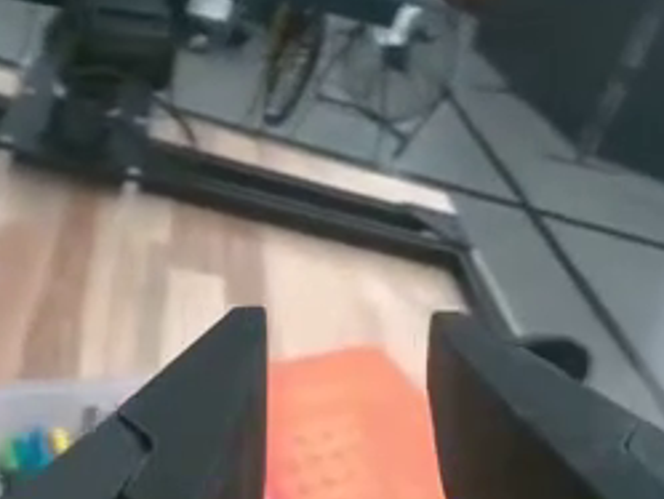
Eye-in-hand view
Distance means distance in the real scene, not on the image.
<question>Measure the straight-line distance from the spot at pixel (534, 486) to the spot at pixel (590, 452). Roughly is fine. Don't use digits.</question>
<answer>eight millimetres</answer>
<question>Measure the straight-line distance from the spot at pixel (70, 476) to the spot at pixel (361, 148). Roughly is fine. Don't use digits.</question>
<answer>three thousand three hundred two millimetres</answer>
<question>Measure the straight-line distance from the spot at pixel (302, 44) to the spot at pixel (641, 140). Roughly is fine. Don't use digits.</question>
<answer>two thousand seven hundred sixty-six millimetres</answer>
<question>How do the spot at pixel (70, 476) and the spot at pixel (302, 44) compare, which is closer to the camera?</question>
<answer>the spot at pixel (70, 476)</answer>
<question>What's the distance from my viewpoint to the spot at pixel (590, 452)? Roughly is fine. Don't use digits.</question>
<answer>seventy-one millimetres</answer>
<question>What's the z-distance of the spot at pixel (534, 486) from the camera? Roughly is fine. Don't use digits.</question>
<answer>seventy-seven millimetres</answer>
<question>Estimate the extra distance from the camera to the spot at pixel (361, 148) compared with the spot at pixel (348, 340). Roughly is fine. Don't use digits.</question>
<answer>two thousand six hundred seventy-five millimetres</answer>
